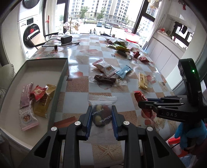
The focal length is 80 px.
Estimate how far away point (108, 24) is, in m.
1.72
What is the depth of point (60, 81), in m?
0.19
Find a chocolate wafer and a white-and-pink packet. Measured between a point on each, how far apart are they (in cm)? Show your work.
Chocolate wafer: at (104, 79), depth ≈ 24.2 cm
White-and-pink packet: at (104, 67), depth ≈ 26.8 cm
Gap across the image ≈ 4.3 cm
Depth gap = 26.8 − 24.2 = 2.6 cm
Total distance = √(gap across the image² + depth gap²) = √(4.3² + 2.6²) = 5.0 cm
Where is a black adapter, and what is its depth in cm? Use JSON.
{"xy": [66, 38], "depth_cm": 37.2}
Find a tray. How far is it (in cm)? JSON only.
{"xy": [62, 77], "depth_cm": 20.4}
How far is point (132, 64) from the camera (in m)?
0.36
